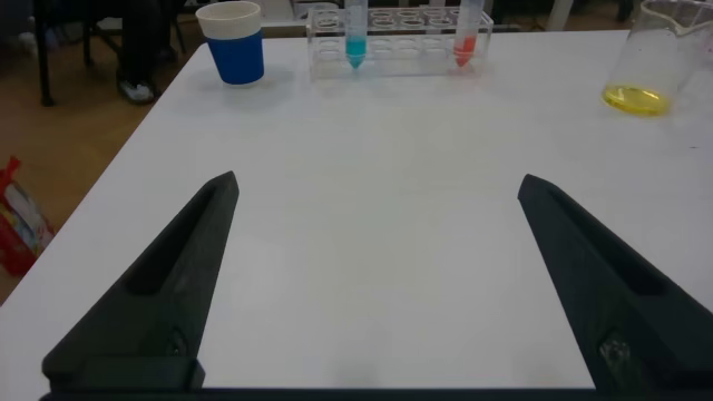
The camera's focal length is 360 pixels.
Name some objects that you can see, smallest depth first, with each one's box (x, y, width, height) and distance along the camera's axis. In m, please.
glass beaker: [602, 0, 111, 116]; 0.367 m
blue and white paper cup: [196, 1, 68, 84]; 0.421 m
plastic centrifuge tube: [453, 0, 32, 67]; 0.449 m
plastic centrifuge tube: [345, 0, 23, 69]; 0.469 m
clear plastic tube rack: [306, 7, 188, 72]; 0.521 m

